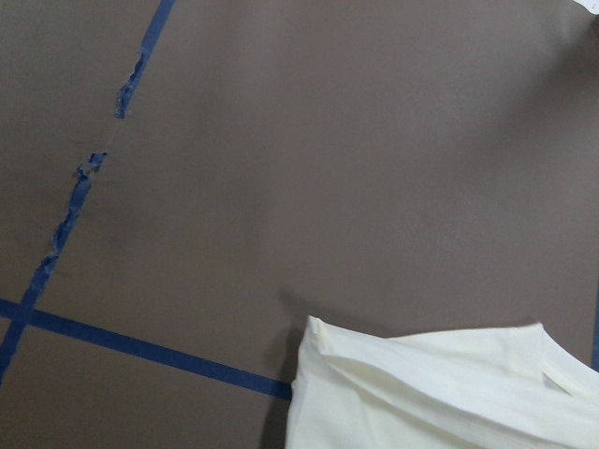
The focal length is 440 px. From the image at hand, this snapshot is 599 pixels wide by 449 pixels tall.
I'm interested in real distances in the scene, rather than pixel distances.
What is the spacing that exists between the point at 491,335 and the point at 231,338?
187mm

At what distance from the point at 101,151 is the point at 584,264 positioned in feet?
1.24

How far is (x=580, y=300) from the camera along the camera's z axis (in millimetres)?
339

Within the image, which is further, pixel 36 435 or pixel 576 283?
pixel 576 283

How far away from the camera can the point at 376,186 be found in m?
0.33

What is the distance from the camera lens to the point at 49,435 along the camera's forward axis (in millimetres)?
256

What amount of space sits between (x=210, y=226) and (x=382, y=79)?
0.18 metres

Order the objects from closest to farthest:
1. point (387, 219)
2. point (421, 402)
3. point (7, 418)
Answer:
point (7, 418) < point (421, 402) < point (387, 219)

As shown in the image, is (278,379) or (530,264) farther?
(530,264)

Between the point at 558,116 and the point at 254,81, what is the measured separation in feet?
0.86

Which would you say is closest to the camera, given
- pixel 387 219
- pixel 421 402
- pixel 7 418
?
pixel 7 418

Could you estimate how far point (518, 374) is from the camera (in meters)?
0.31

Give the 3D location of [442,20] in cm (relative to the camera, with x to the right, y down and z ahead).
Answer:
(12.4, -18.0, 37.9)

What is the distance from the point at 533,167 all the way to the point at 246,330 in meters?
0.27

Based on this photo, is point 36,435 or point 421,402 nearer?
point 36,435

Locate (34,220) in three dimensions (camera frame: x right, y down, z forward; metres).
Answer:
(-0.173, -0.004, 0.282)

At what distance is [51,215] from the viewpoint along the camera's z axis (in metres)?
0.28

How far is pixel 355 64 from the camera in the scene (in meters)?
0.35

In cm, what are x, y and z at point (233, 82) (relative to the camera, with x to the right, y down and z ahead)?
(-5.0, -10.9, 33.0)

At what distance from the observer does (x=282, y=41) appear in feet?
1.13

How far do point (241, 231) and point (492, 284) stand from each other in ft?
0.63

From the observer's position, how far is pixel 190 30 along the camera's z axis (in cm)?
33.4

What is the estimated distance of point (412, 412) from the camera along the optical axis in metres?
0.29
